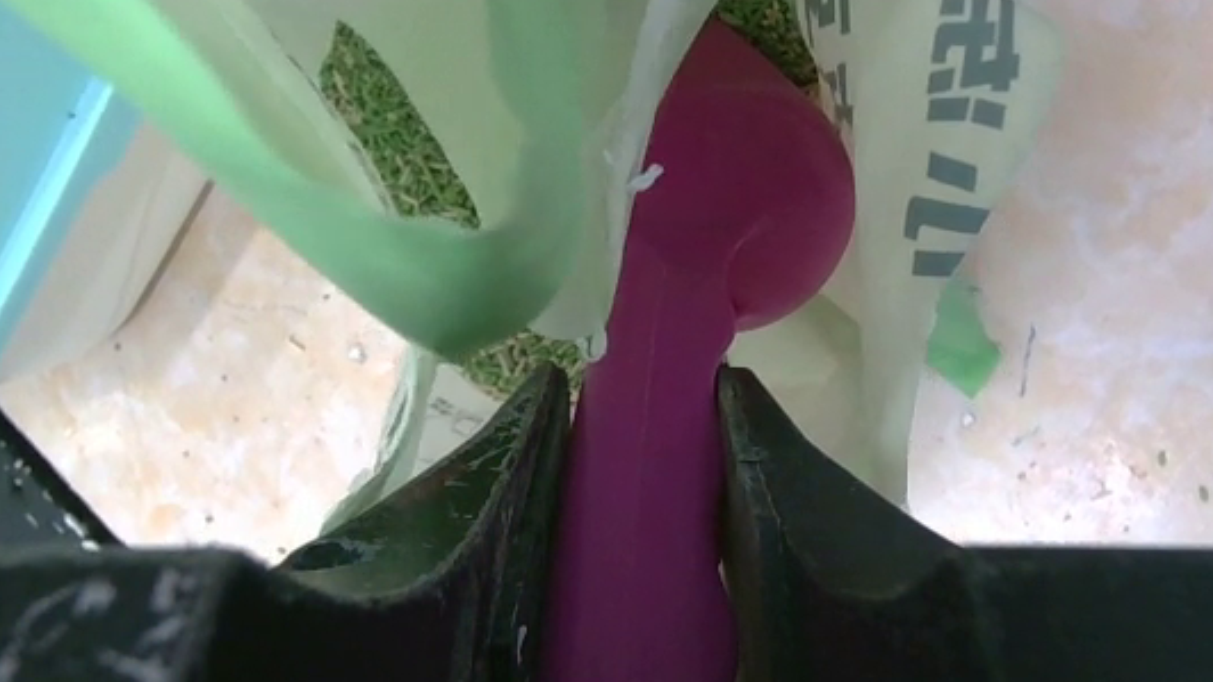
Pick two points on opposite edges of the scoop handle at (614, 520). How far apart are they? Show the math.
Actual size ≈ 1.9 cm
Endpoints: (559, 516), (716, 530)
Size in the image = √((716 - 559)² + (530 - 516)²) = 158 px
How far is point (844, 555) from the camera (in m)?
0.07
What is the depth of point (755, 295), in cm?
16.3
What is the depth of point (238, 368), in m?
0.41
